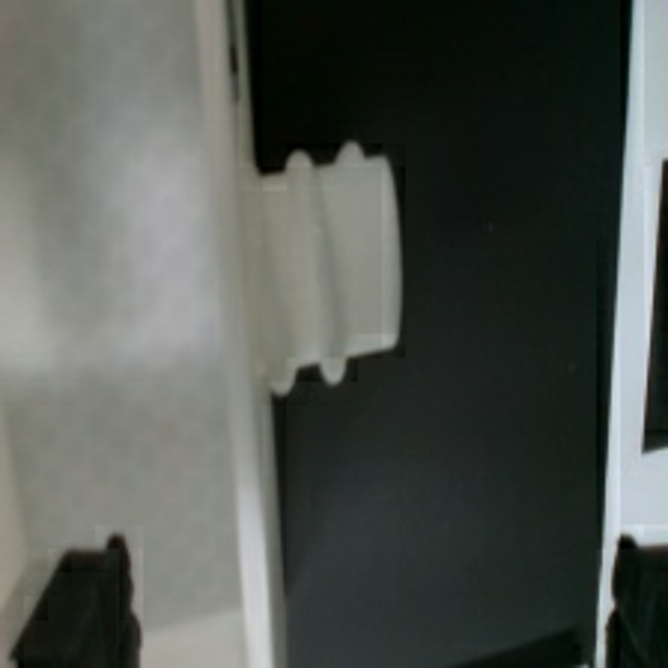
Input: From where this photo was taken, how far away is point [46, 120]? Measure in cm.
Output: 10.2 centimetres
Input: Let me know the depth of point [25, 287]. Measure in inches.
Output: 4.2 inches
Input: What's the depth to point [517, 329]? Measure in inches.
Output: 5.0 inches
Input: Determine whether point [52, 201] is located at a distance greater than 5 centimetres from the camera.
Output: Yes
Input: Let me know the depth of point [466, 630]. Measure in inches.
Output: 5.6 inches
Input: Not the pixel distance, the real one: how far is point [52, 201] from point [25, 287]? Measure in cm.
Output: 1.3 centimetres
